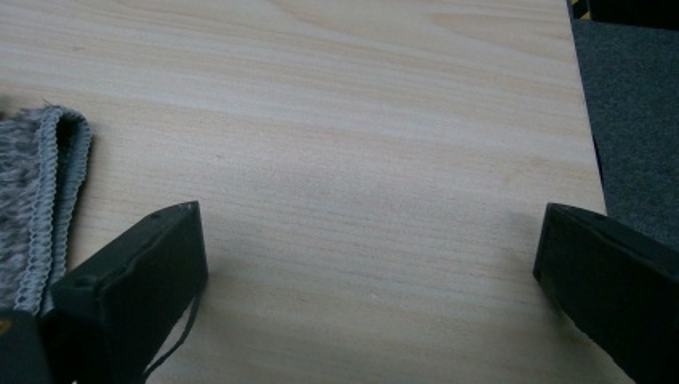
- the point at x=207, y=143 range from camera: 11.8 cm.
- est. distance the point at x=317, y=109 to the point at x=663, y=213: 98.2 cm.
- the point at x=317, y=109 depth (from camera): 12.5 cm.
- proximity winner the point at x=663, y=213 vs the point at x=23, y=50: The point at x=23, y=50.
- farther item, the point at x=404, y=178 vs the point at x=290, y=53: The point at x=290, y=53.
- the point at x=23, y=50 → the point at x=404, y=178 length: 15.9 cm.
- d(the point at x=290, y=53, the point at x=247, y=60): 1.7 cm.
